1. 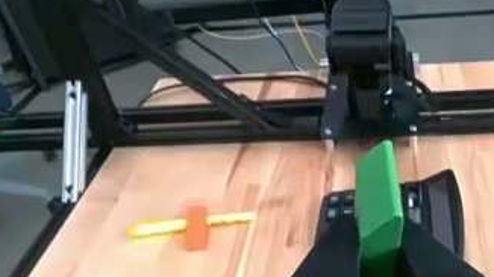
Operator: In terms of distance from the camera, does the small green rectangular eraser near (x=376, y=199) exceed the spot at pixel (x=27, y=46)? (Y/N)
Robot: N
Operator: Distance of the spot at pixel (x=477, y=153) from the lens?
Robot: 54.9cm
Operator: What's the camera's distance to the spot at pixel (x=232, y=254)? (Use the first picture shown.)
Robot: 51.0cm
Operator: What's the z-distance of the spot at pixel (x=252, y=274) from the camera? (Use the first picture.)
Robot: 48.2cm
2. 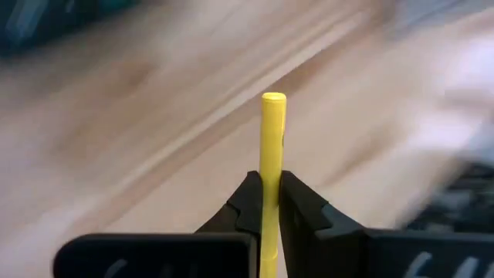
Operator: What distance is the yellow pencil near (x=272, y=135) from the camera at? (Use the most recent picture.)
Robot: 9.1cm
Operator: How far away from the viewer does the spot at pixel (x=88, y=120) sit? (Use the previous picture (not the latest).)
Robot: 69.5cm
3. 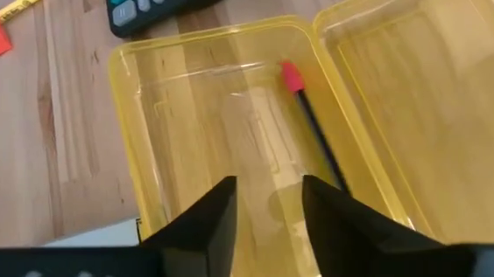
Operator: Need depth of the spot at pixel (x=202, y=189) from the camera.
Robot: 19.8cm
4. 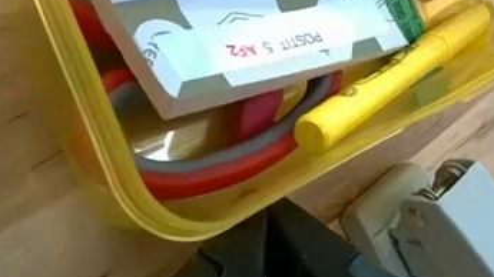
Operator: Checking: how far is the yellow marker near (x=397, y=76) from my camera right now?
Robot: 13.4cm
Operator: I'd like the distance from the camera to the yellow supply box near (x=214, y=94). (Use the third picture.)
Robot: 21.0cm
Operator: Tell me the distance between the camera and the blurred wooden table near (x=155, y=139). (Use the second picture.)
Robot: 15.5cm
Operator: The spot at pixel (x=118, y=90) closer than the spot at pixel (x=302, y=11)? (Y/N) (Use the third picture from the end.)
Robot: Y
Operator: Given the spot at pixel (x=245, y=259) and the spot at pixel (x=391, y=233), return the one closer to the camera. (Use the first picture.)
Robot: the spot at pixel (x=391, y=233)
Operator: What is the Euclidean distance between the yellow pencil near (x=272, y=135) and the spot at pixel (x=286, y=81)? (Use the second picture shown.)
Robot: 10.0cm
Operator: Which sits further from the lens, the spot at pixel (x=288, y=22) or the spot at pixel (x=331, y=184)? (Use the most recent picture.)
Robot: the spot at pixel (x=331, y=184)
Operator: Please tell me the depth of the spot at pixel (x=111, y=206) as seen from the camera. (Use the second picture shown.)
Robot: 15.6cm
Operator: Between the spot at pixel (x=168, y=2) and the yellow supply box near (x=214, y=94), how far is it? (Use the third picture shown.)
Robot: 8.0cm
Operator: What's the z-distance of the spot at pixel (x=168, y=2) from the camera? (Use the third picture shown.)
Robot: 21.5cm
